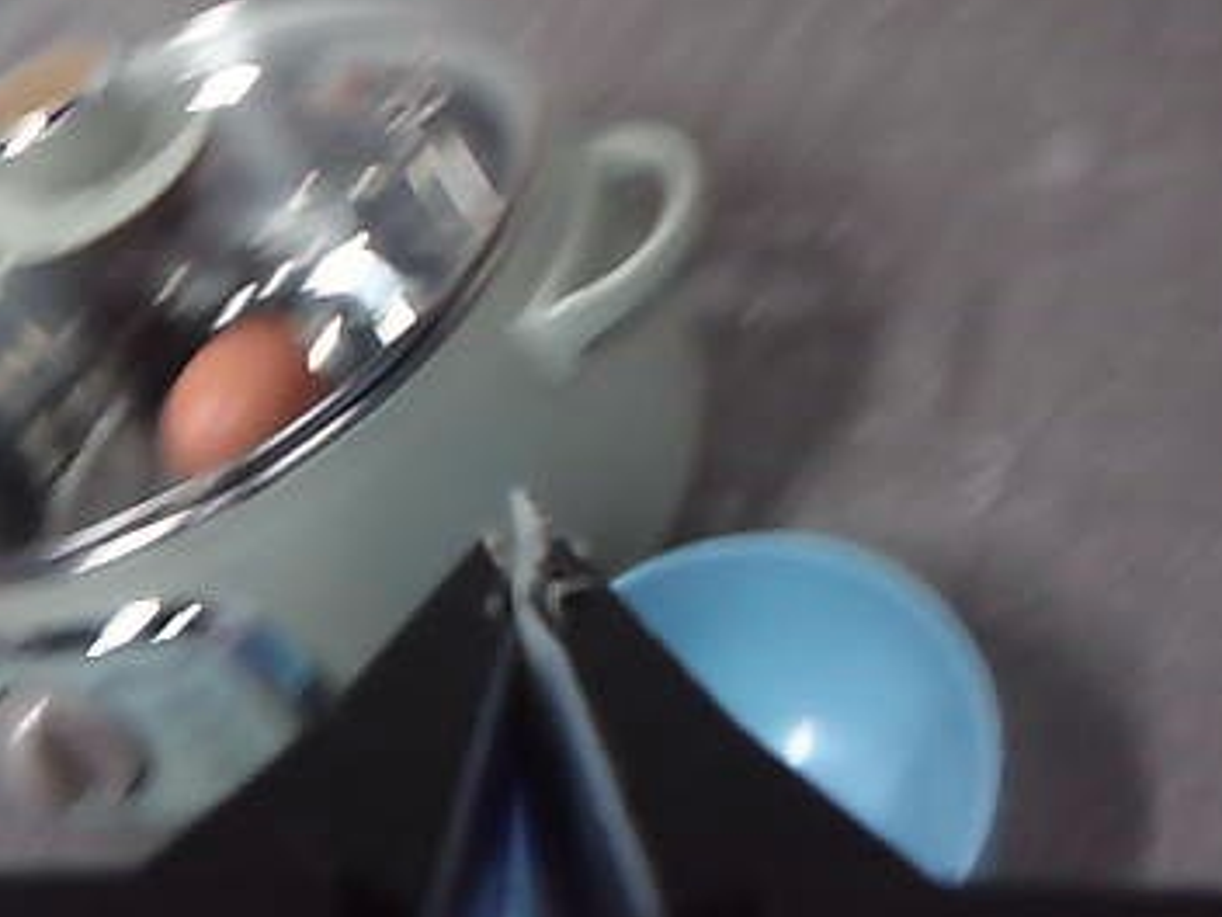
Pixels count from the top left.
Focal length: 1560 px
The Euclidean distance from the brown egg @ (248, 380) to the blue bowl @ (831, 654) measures 193 millimetres.
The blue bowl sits 383 millimetres from the camera.
